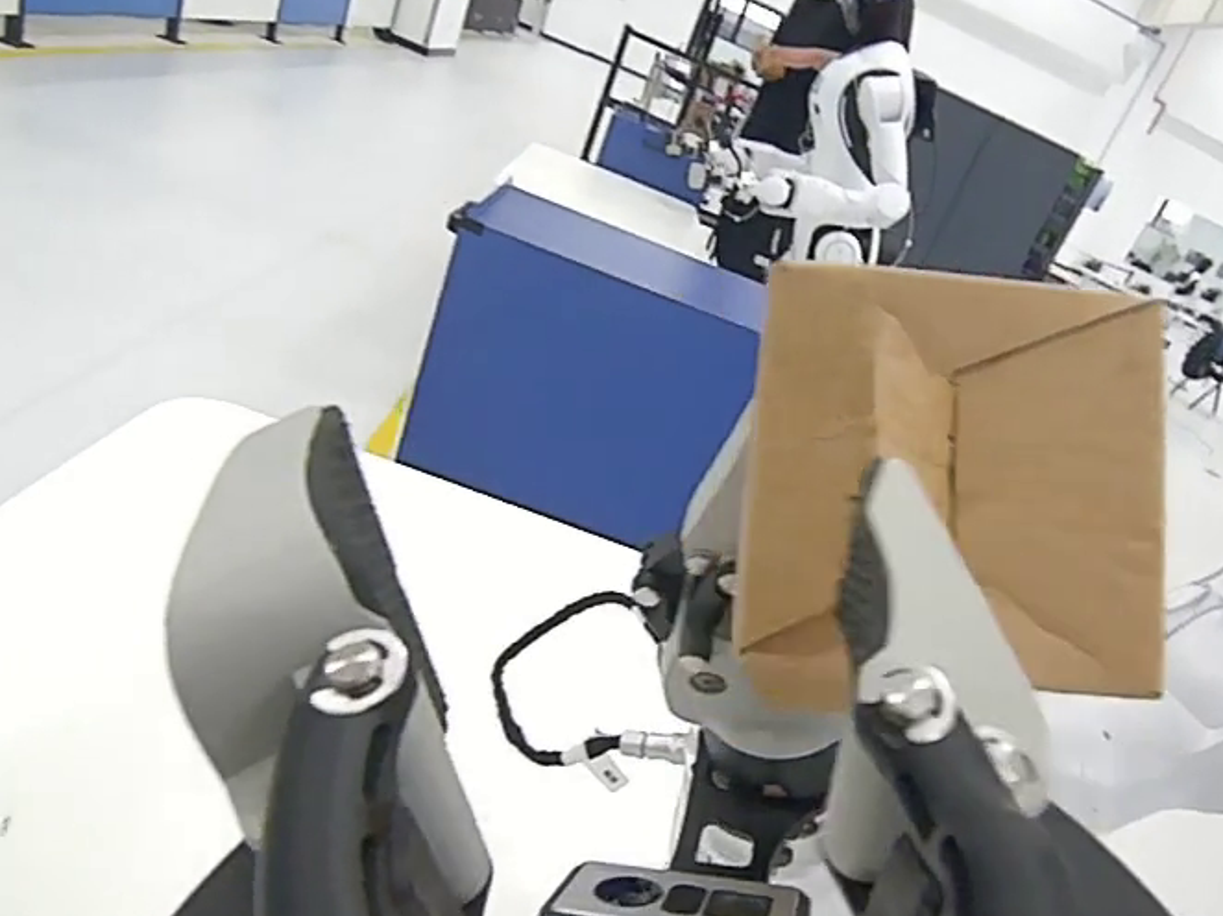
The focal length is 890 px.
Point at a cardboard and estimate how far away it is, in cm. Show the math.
Pixel: (1024, 403)
Endpoints: (747, 487), (1163, 495)
Span in pixels = sqrt((1163 - 747)^2 + (495 - 487)^2) = 416 px
Real span: about 7.9 cm
Depth = focal length * real span / span in pixels = 890 * 7.9 / 416 = 16.9 cm
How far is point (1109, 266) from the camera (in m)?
7.025
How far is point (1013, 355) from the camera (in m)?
0.175
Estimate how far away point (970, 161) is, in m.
5.036
